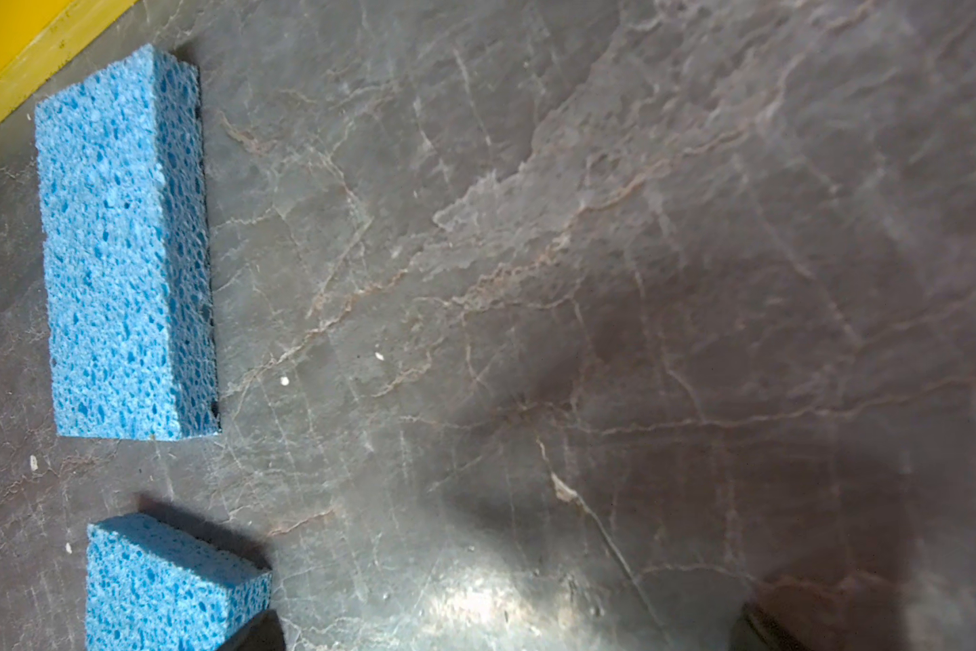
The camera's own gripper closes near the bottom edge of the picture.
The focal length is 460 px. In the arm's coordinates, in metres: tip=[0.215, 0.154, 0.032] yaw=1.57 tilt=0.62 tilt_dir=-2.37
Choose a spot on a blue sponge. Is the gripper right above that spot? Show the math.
Blue sponge: pixel (117, 131)
Going straight down, the gripper lands at: (534, 590)
Error right in the image ≈ -0.142 m
Error up in the image ≈ 0.126 m
Image right, in the arm's axes = (cos(yaw), sin(yaw)) = (cos(1.57), sin(1.57)) = (0.001, 1.000)
Image up, in the arm's axes = (-sin(yaw), cos(yaw)) = (-1.000, 0.001)
Move = error right × image right + error up × image up = -0.142 × (0.001, 1.000) + 0.126 × (-1.000, 0.001) = (-0.126, -0.142) m
Target = tip + move = (0.215, 0.154) + (-0.126, -0.142) = (0.089, 0.012) m
Length of the move = √((-0.126)² + (-0.142)²) = 0.190 m
Lined up (within 0.02 m)? 0.190 ≥ 0.02, so no
